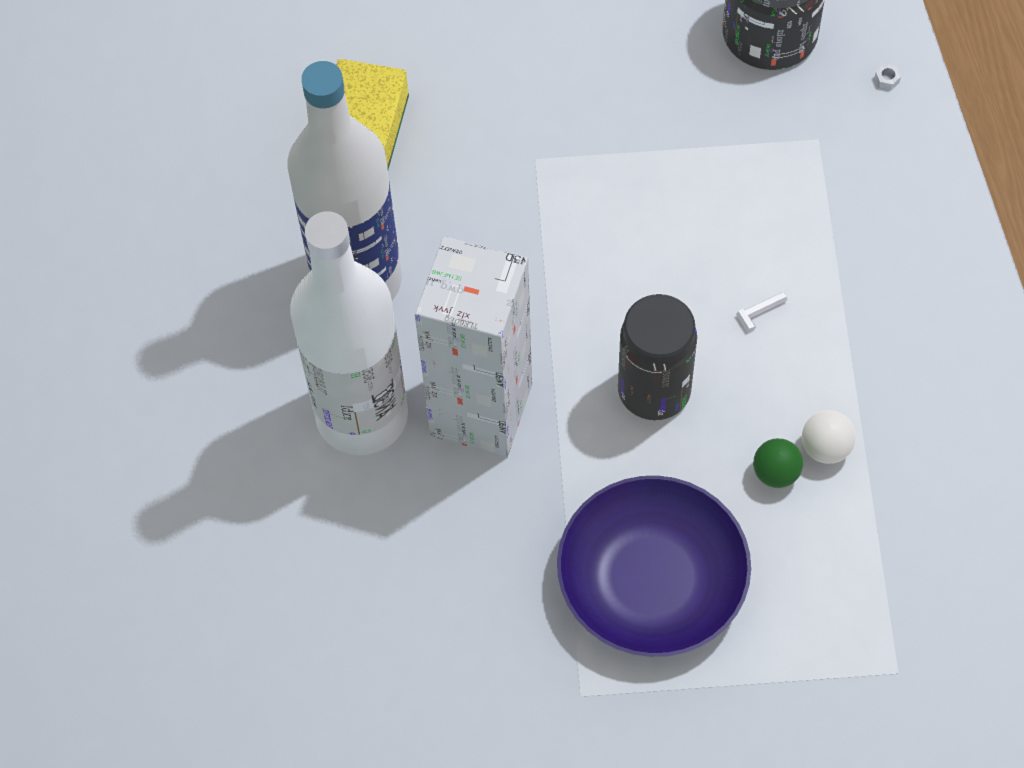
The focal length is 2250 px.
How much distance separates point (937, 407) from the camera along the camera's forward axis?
6.022 ft

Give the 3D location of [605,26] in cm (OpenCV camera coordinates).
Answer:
(8.3, -31.8, 200.6)

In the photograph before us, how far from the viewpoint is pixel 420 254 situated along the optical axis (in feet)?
6.262

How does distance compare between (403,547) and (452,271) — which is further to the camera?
(403,547)

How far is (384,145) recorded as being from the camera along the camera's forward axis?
1.911 m

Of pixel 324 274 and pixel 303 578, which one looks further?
pixel 303 578

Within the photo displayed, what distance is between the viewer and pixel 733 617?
1.729 m

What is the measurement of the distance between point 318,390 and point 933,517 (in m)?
0.498

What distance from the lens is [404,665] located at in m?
1.749

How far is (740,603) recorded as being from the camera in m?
1.734

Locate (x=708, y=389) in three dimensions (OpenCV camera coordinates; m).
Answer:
(0.161, 0.005, 1.847)

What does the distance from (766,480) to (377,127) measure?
1.483ft

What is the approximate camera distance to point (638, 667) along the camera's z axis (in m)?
1.744

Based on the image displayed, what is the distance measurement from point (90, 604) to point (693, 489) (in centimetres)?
48.4

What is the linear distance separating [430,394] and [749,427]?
0.268 meters

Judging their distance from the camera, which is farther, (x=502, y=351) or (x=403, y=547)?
(x=403, y=547)

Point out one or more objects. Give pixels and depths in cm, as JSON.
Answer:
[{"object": "box", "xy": [475, 345], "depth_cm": 165.7}]

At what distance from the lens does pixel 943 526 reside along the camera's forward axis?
1.790 metres
